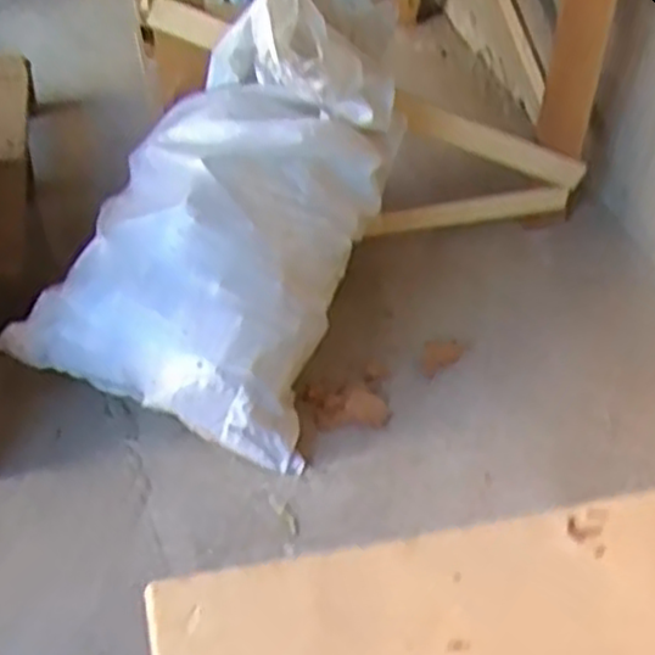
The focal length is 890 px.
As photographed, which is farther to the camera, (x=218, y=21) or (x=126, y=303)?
(x=218, y=21)

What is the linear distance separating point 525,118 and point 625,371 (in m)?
1.069

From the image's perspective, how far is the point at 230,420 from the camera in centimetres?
135.5

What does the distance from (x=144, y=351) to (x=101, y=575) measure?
0.355 m

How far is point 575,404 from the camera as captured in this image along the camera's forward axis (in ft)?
4.972

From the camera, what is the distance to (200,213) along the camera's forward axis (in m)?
1.407

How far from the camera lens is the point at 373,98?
1530 mm

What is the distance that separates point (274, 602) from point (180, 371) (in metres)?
0.877

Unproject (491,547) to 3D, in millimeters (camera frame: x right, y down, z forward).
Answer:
(102, 137, 557)

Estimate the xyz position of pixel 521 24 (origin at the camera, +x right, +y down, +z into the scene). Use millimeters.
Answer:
(458, -715, 2152)

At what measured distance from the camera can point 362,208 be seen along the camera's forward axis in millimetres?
1553

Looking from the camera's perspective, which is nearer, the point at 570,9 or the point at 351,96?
the point at 351,96

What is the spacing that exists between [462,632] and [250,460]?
2.991ft

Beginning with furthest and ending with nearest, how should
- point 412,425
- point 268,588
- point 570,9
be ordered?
point 570,9 → point 412,425 → point 268,588

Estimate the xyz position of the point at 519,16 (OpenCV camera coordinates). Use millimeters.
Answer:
(452, -734, 2149)

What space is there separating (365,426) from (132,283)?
45.2cm

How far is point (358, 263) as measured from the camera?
1.826 metres

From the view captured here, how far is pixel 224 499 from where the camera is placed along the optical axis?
1.381m

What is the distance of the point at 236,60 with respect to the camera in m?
1.556

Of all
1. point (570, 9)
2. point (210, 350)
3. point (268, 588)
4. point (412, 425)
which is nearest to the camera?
point (268, 588)

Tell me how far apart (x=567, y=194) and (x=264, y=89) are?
2.303ft

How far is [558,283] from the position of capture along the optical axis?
1.878 metres

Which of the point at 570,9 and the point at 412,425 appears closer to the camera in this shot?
the point at 412,425
